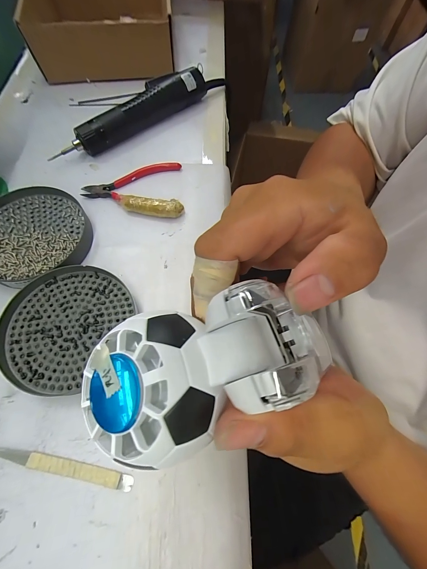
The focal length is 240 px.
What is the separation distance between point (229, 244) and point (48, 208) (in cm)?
26.5

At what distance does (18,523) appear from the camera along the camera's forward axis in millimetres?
174

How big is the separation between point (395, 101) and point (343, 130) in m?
0.063

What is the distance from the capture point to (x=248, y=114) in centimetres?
122.7

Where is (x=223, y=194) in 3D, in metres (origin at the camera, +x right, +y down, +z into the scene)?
(0.013, -0.114, 0.310)

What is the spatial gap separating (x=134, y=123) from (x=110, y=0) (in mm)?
355

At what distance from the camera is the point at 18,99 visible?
35.3 cm

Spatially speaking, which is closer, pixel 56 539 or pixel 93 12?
pixel 56 539

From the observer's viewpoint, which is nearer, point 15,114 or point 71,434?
point 71,434

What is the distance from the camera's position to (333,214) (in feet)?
0.361

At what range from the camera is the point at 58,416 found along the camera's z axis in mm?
202

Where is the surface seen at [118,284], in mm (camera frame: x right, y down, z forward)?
(-94, 0, 240)

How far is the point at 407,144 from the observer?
0.742 ft

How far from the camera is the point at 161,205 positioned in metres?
0.271

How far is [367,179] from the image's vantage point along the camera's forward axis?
269mm

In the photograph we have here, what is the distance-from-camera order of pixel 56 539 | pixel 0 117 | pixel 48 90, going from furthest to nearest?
pixel 48 90, pixel 0 117, pixel 56 539

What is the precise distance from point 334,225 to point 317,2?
2148 mm

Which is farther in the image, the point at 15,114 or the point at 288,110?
the point at 288,110

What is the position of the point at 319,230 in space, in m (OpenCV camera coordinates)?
(0.049, -0.025, 0.112)

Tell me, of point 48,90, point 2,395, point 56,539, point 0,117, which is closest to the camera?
point 56,539

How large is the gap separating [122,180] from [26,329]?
193mm

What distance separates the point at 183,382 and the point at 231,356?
0.064 feet

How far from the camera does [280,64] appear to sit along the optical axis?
70.80 inches
